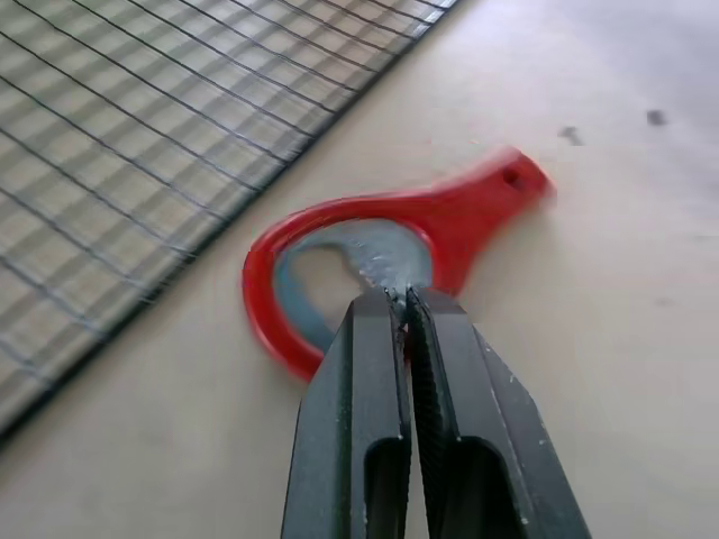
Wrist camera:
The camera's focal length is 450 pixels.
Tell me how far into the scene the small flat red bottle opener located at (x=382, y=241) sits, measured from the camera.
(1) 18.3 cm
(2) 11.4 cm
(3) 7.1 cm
2
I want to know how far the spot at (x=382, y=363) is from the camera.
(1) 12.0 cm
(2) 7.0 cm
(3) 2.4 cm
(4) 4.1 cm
2
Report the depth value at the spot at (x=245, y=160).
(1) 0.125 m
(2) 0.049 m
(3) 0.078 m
1
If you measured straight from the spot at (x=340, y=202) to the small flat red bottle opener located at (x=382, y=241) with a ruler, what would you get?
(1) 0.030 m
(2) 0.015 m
2
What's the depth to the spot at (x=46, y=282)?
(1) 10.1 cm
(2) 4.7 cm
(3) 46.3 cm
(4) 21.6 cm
1
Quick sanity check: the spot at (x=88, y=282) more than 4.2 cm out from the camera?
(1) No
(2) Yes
2
